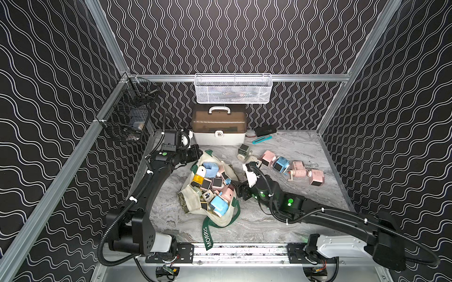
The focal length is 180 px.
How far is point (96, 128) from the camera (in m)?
0.695
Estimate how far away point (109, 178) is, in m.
0.812
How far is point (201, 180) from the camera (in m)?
0.829
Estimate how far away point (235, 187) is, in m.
0.666
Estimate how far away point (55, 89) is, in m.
0.549
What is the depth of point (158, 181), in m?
0.516
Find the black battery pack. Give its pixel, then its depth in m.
(262, 131), 1.201 m
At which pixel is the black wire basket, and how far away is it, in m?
(125, 118), 0.953 m
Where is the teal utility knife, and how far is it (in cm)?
(260, 139), 116.1 cm
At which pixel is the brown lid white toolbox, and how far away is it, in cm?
(212, 125), 109.4 cm
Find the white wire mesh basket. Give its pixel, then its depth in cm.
(240, 87), 61.2 cm
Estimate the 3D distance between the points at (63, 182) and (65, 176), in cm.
1.9
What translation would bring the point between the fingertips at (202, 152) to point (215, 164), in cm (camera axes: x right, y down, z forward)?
5.5, 6.0, 7.4
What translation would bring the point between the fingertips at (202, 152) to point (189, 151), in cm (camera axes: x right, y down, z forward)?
-3.9, -0.7, -11.0
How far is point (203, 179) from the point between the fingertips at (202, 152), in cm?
13.3
